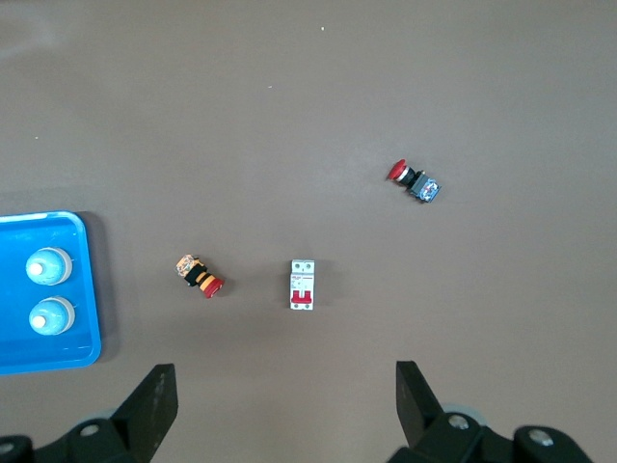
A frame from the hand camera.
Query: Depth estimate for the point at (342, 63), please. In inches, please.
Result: 24.0 in or so.
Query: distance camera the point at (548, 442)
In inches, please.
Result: The point at (548, 442) sits about 3.6 in away.
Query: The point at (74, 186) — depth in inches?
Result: About 24.8 in from the camera.
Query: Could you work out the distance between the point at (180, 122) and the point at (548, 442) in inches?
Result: Around 25.2 in.
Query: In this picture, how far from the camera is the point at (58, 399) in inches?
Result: Depth: 25.8 in.
